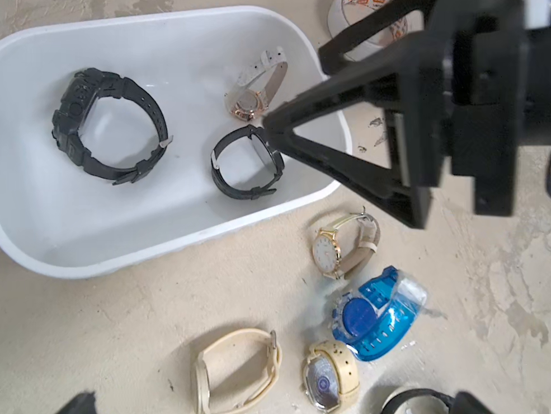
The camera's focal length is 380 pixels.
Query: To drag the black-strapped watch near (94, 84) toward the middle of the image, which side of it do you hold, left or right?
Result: right
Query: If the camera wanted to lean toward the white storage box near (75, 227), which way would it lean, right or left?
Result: left
